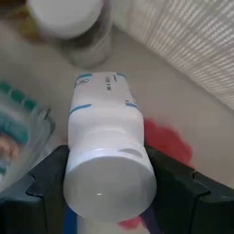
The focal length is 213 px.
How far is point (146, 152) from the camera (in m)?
0.095
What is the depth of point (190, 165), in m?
0.240
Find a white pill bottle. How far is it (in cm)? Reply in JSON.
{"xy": [105, 156], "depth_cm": 7.8}
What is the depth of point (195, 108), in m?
0.236
